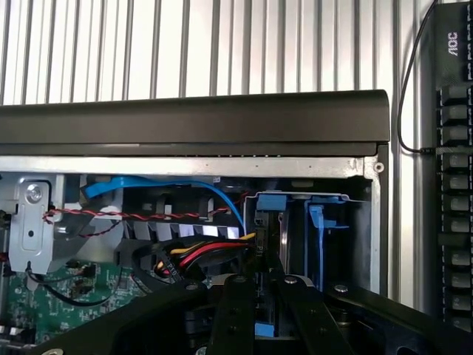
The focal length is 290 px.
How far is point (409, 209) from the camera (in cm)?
29.8
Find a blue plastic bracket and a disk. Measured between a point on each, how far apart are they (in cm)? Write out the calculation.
Blue plastic bracket: at (271, 200), depth ~ 16.9 cm
Disk: at (267, 230), depth ~ 17.3 cm
Gap in the image plane ~ 1.8 cm
Depth gap = 17.3 - 16.9 = 0.4 cm
Straight-line distance = sqrt(gap in the image plane**2 + depth gap**2) = sqrt(1.8**2 + 0.4**2) = 1.8 cm
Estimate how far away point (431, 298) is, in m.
0.28
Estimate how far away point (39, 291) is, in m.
0.36
